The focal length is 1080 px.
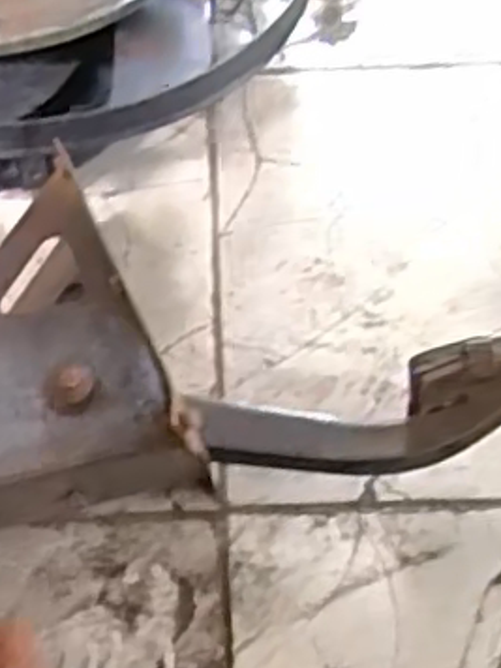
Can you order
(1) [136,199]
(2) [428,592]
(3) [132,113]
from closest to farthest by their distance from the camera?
(2) [428,592]
(3) [132,113]
(1) [136,199]

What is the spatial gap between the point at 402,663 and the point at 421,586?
0.05 metres

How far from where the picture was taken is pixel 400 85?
859 mm

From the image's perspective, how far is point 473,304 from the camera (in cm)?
75.0

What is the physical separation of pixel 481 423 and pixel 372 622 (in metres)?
0.13

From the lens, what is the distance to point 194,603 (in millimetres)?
639

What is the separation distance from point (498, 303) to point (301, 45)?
28.8 centimetres

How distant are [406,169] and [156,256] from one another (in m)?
0.20

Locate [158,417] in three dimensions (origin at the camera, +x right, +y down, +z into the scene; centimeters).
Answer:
(-5.3, 4.8, 61.6)

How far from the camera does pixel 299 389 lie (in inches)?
28.25

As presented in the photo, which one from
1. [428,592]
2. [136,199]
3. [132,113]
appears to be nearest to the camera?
[428,592]

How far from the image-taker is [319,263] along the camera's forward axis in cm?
76.8

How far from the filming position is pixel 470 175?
807 mm

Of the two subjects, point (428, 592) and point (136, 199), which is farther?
point (136, 199)

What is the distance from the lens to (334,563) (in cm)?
64.8

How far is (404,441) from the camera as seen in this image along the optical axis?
2.007 feet

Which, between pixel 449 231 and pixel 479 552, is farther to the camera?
pixel 449 231

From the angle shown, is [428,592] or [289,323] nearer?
[428,592]

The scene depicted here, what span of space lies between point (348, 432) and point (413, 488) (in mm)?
83

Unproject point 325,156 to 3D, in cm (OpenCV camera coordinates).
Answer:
(5.6, -13.3, 82.0)

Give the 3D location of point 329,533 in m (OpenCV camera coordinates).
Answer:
(0.048, 0.123, 0.660)

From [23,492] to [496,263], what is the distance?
0.36 meters

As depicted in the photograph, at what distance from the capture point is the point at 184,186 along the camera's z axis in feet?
2.65
